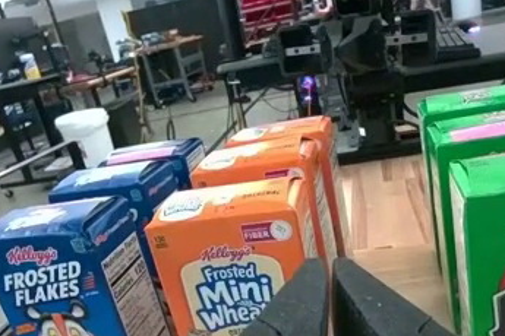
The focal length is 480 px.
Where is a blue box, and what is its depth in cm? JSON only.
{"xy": [62, 259], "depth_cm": 24.0}
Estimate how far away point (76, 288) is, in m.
0.25
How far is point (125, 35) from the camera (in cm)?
481.3
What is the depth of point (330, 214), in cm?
33.0
